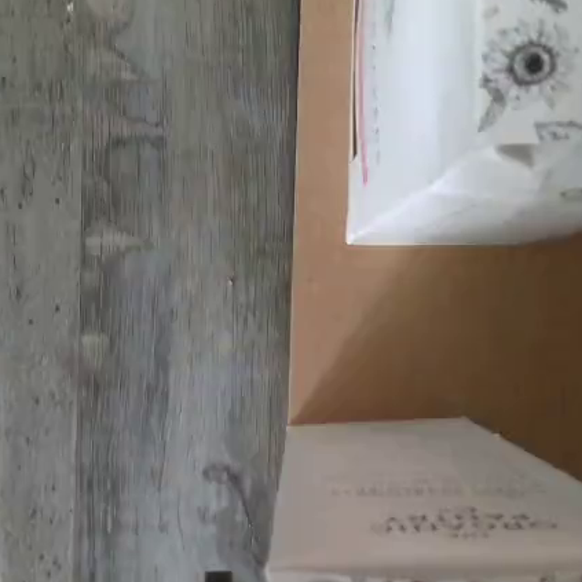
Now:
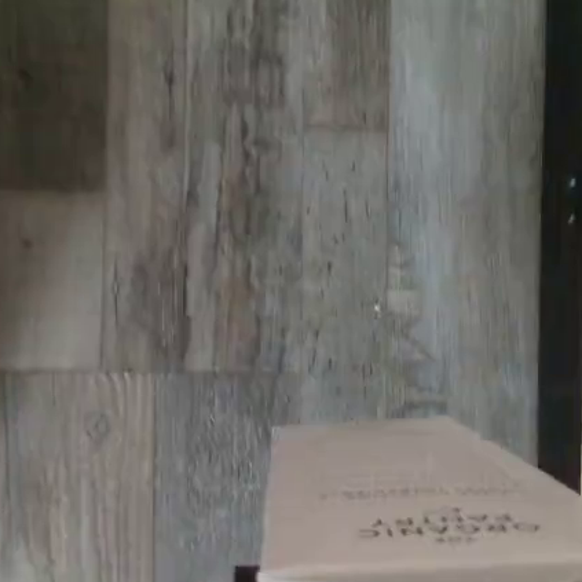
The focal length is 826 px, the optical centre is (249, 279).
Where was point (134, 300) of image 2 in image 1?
out of view
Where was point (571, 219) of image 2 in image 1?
out of view
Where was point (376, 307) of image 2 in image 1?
[69, 7]
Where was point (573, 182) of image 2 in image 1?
out of view
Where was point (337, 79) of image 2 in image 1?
out of view
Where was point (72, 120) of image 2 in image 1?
out of view
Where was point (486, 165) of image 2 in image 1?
out of view
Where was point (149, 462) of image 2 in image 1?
out of view
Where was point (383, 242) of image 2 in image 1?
out of view
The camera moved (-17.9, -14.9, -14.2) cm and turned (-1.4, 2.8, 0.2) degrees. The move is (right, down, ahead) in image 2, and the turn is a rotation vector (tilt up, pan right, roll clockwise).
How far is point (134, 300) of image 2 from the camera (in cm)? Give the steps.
Match in image 1: out of view, so can't triangulate
Depth by eye ≈ 50.3 cm
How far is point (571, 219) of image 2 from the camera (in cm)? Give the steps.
Match in image 1: out of view, so can't triangulate
Depth by eye ≈ 47.2 cm
